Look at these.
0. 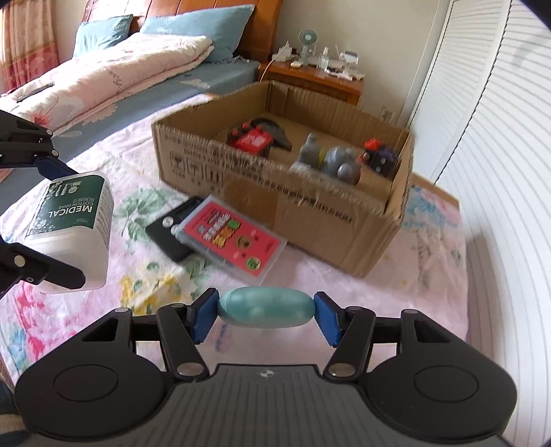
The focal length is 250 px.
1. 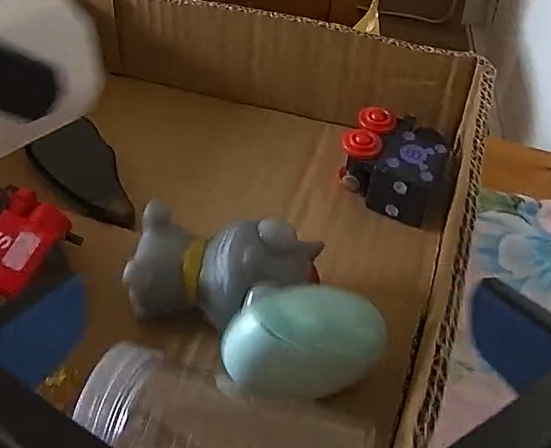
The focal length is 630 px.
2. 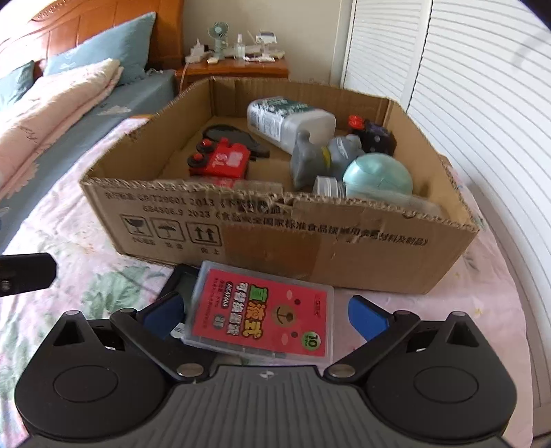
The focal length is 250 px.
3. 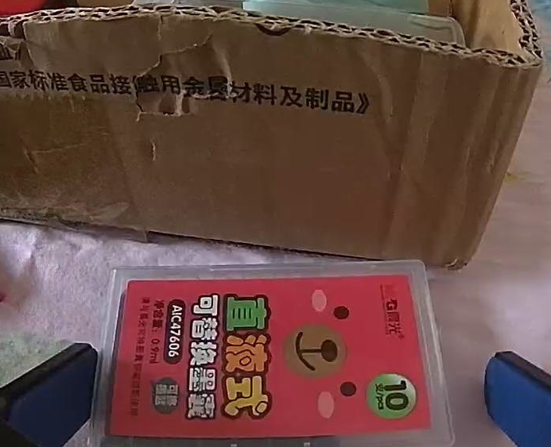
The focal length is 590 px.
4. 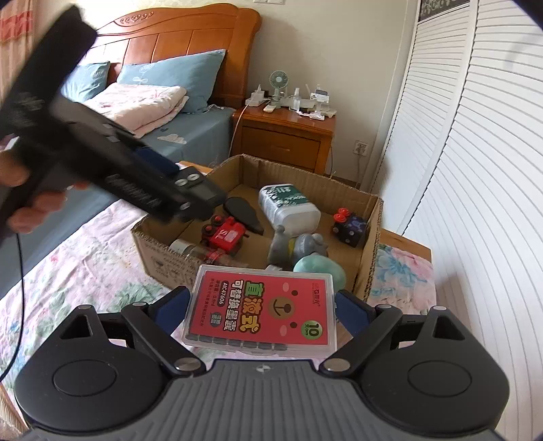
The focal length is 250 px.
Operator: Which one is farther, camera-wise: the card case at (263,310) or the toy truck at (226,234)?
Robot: the toy truck
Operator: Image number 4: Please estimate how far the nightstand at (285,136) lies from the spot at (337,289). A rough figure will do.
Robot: 974 mm
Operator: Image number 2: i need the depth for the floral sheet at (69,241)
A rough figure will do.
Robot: 192 mm
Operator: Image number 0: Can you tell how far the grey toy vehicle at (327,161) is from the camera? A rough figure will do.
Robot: 258 mm
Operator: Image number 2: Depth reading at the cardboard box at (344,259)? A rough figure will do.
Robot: 144 mm
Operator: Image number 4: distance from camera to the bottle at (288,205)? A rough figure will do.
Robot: 342 mm
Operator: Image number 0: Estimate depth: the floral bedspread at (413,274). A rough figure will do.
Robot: 235 mm
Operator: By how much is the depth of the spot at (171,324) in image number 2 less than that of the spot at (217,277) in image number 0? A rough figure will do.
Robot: 93 mm
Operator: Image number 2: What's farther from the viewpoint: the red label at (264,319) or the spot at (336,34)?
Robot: the spot at (336,34)
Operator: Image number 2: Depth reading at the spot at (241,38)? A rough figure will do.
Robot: 917 mm
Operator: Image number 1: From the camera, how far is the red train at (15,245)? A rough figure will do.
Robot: 248 mm
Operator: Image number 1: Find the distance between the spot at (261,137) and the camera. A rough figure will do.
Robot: 348 mm
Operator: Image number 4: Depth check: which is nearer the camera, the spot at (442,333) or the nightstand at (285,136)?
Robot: the spot at (442,333)
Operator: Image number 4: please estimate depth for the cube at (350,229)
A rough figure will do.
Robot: 343 mm
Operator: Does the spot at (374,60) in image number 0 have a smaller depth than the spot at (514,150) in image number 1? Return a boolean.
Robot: false
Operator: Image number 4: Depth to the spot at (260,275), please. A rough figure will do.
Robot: 149 mm
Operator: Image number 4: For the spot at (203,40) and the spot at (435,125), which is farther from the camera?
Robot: the spot at (203,40)
